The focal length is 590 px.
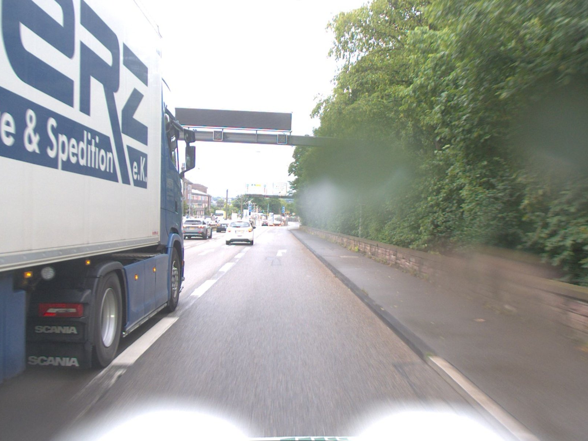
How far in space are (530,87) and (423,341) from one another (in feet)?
13.1

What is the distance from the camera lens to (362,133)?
1807 centimetres

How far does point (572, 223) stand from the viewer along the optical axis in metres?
9.13

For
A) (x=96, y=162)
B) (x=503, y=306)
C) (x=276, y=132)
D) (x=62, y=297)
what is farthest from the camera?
(x=276, y=132)

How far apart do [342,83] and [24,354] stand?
51.1ft

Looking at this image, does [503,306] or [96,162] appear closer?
[96,162]

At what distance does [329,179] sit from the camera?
41.3 m

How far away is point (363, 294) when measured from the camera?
12.0m

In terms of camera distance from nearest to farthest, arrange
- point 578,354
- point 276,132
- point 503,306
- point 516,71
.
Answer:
point 578,354
point 503,306
point 516,71
point 276,132

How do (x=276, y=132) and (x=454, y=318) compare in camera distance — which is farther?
(x=276, y=132)

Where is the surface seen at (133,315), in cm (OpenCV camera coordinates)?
(-191, 108, 708)

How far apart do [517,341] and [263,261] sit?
15167 millimetres

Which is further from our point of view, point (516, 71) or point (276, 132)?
point (276, 132)

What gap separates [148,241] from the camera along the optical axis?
24.5ft

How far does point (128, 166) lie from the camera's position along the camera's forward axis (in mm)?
6574

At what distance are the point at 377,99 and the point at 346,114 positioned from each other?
121 cm

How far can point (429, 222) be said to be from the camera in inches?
654

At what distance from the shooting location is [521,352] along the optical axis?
22.0 ft

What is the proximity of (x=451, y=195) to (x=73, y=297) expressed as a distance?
12.5 meters

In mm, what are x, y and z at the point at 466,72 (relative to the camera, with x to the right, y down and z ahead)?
(3022, -2475, 10370)

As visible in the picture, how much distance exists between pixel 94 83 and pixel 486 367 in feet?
15.3

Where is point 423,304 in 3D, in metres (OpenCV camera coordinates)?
(2.32, 1.44, 10.64)

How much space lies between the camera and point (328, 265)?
19.9 meters
